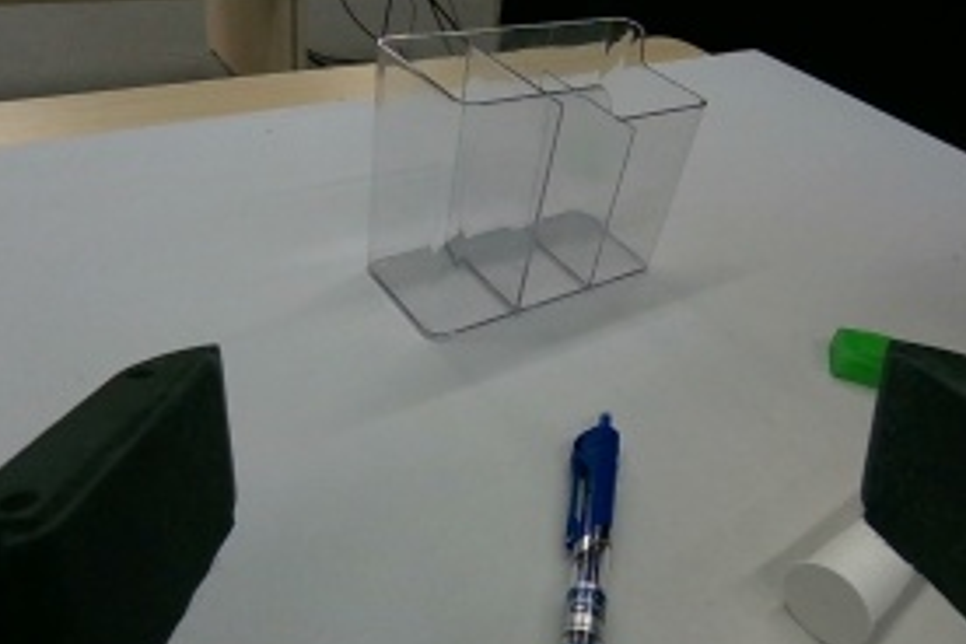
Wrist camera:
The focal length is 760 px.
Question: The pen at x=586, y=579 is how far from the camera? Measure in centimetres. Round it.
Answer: About 22 centimetres.

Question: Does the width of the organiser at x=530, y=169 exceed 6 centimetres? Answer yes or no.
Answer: Yes.

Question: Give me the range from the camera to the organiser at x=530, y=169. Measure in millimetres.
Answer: About 274 millimetres.

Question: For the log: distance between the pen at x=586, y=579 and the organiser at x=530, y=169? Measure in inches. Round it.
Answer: About 6 inches.

